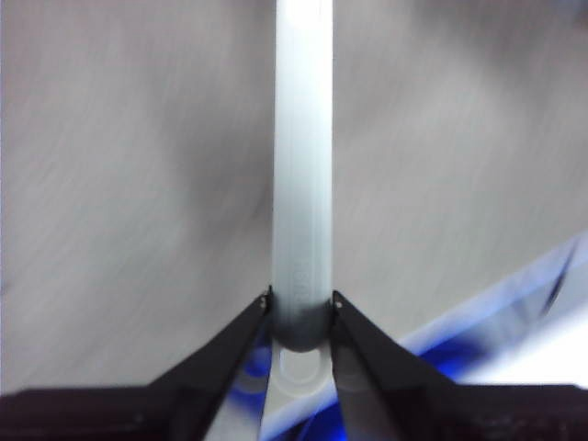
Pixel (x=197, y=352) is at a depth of 92 mm.
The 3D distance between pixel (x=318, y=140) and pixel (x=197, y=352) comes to 64 mm.
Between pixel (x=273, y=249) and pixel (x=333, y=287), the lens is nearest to pixel (x=273, y=249).
